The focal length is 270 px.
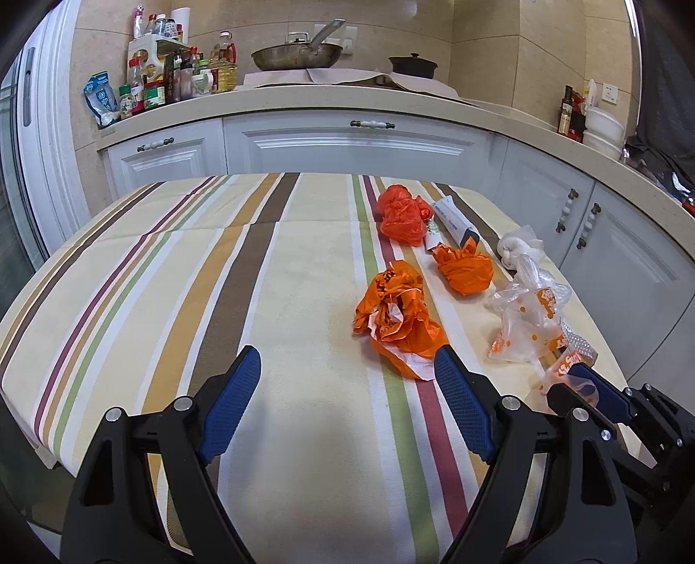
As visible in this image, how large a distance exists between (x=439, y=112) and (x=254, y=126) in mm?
492

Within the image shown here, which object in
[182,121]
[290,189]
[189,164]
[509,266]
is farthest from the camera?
[189,164]

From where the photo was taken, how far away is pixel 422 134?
652 millimetres

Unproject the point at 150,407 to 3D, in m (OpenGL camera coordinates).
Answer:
(-0.124, -0.080, -0.119)

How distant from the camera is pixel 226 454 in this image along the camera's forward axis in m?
0.110

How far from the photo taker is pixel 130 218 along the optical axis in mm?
319

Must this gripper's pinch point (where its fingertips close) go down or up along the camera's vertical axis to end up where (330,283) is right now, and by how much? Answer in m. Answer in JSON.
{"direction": "up", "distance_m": 0.032}

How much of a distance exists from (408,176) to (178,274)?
681 mm

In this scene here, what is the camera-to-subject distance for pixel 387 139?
2.136ft

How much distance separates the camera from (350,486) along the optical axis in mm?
104

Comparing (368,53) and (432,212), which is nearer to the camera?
(432,212)

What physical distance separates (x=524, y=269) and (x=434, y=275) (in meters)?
0.084

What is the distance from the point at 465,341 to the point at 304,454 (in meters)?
0.134

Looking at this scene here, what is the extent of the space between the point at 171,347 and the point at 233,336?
5.0 cm

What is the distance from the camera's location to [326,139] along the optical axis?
626 mm

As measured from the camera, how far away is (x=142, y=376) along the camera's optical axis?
135 mm

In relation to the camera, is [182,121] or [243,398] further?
[182,121]

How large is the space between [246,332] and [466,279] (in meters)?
0.175

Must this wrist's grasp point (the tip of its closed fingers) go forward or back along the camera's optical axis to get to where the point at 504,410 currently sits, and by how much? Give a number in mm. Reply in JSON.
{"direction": "back", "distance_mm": 66}

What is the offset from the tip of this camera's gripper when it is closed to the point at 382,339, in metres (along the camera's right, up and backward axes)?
(0.019, 0.001, -0.018)

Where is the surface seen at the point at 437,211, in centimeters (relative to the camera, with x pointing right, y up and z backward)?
(11.5, 8.9, -32.5)

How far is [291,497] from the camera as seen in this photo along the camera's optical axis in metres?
0.096

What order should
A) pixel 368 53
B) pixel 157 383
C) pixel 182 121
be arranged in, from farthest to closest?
pixel 368 53 → pixel 182 121 → pixel 157 383

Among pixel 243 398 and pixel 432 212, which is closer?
pixel 243 398

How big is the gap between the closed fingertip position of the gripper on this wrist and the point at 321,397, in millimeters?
39

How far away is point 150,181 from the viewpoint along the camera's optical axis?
1.849 feet

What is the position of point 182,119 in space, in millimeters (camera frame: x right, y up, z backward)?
(-420, 405, -487)
